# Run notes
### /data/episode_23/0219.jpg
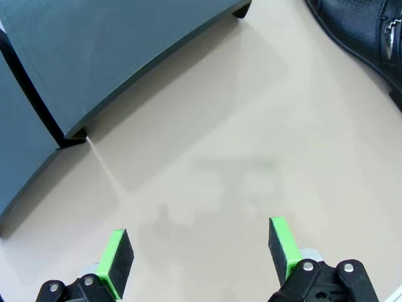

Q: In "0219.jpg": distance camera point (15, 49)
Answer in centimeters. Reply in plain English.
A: About 19.6 centimeters from the camera.
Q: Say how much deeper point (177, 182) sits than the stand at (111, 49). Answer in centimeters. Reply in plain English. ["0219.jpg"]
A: Depth difference is 4.9 centimeters.
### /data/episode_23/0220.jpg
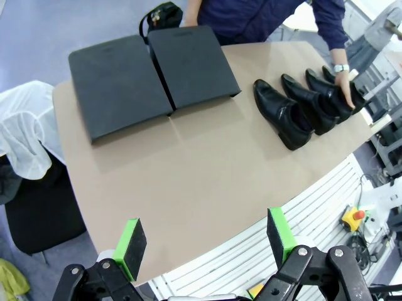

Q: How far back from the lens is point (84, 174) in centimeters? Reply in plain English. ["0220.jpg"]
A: Somewhere near 50.0 centimeters.
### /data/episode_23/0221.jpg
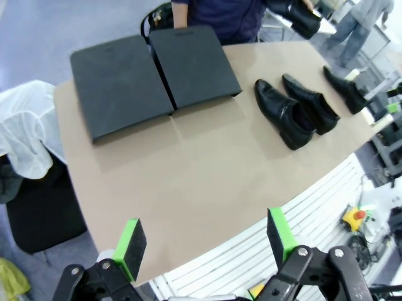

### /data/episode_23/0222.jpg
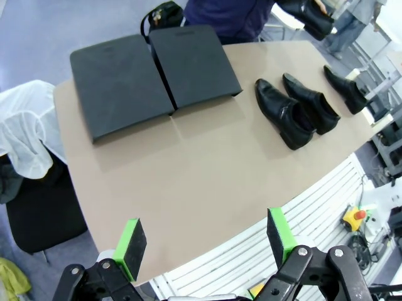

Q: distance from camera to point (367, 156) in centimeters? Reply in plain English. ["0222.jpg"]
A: I'd say 212.0 centimeters.
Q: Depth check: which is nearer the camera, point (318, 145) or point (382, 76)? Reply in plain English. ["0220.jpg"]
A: Point (318, 145) is nearer the lens.
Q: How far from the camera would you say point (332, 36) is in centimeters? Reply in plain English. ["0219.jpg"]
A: Somewhere near 23.8 centimeters.
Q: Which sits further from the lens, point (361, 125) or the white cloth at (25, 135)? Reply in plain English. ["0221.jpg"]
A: Probably point (361, 125).
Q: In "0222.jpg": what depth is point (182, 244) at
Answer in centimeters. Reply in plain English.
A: Close to 50.0 centimeters.
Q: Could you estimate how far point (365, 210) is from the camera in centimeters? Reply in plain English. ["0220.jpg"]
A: About 79.6 centimeters from the camera.
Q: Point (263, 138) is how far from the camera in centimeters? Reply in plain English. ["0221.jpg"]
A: Roughly 67.8 centimeters from the viewpoint.
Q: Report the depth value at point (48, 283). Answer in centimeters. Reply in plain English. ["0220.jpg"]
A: Roughly 99.9 centimeters.
